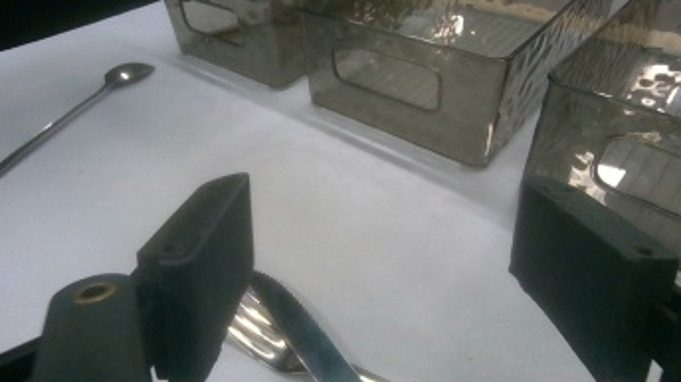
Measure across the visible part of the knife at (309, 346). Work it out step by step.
Physical size ≈ 1.3 cm
Edges: (299, 355), (326, 334)
Size in the image = √((326 - 299)² + (355 - 334)²) = 34 px
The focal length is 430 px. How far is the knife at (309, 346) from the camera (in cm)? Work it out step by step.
Depth = focal length × physical size / size in the image = 430 × 1.3 / 34 = 16.4 cm
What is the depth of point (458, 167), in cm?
27.6
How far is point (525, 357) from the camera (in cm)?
18.2
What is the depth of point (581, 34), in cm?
33.0
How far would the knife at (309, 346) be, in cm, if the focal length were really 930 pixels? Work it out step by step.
Depth = focal length × physical size / size in the image = 930 × 1.3 / 34 = 35.6 cm
